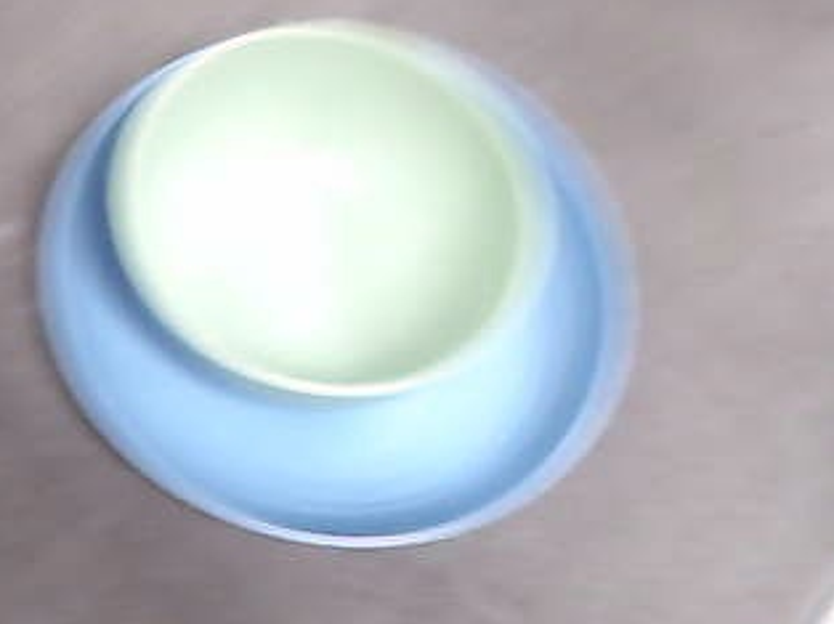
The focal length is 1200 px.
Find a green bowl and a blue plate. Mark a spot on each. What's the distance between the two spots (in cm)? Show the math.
Green bowl: at (333, 221), depth: about 45.1 cm
Blue plate: at (434, 460), depth: about 41.7 cm
Difference in the image plane: about 9.5 cm
Depth difference = 45.1 - 41.7 = 3.4 cm
Straight-line distance = sqrt(difference in the image plane^2 + depth difference^2) = sqrt(9.5^2 + 3.4^2) = 10.1 cm
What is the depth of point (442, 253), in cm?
43.6
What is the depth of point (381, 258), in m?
0.446
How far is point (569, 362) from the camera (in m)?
0.434
